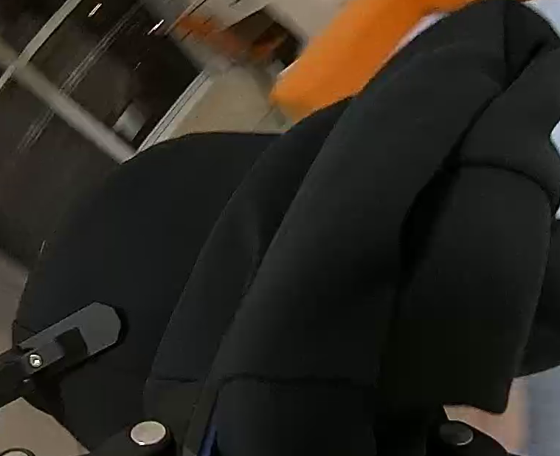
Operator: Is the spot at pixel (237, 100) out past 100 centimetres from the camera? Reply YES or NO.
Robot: YES
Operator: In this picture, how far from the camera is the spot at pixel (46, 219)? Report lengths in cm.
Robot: 229.4 centimetres
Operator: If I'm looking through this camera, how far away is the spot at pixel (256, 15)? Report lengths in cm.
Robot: 158.0 centimetres
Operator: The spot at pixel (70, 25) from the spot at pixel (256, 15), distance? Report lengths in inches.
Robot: 50.0 inches
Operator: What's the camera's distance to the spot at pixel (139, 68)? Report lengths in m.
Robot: 2.406 metres
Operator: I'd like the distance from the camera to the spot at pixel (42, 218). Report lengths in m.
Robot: 2.285 metres
